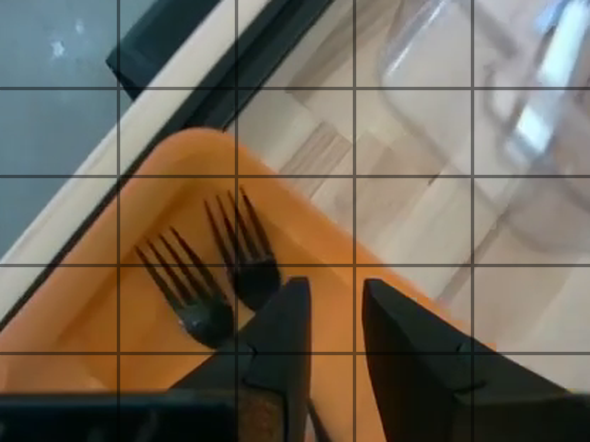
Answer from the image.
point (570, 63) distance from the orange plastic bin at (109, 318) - 0.261 metres.
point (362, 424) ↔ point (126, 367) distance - 0.113 metres.
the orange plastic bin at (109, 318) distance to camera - 0.211 metres.
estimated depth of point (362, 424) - 0.219 metres.
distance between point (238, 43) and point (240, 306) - 0.123 metres.
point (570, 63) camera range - 0.234 metres.
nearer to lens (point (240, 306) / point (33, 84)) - Point (240, 306).
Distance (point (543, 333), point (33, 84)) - 1.125 metres.
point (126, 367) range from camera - 0.211 metres.
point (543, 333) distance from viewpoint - 0.233 metres.
